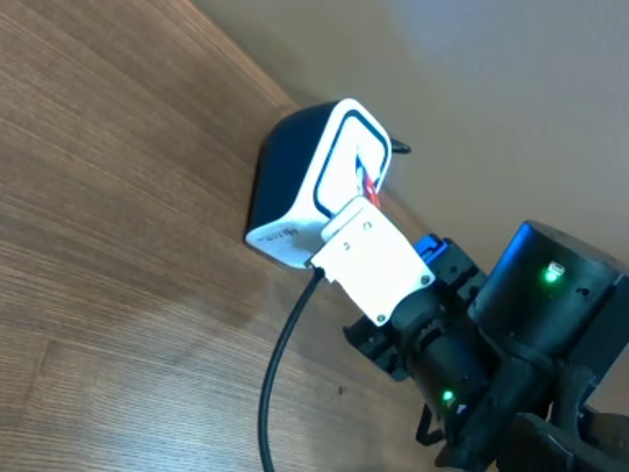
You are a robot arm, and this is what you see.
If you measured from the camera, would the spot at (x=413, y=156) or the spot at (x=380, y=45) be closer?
The spot at (x=380, y=45)
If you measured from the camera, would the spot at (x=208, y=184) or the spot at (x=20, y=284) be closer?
The spot at (x=20, y=284)
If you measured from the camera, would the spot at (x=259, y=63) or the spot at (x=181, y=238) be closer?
The spot at (x=181, y=238)
